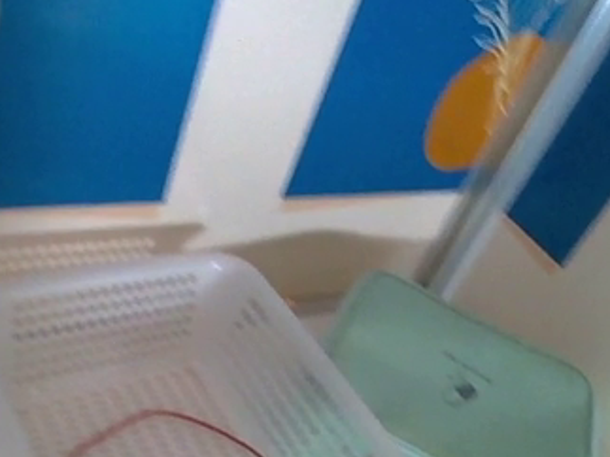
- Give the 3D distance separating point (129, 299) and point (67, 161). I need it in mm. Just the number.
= 124
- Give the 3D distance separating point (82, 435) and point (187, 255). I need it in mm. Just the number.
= 177
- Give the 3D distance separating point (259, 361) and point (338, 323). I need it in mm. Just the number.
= 81
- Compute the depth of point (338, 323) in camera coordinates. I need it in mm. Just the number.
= 668
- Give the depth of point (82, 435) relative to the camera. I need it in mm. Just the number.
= 575
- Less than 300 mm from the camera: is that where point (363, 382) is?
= No.
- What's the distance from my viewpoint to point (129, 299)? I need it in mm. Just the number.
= 617
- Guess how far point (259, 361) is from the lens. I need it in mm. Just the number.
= 640
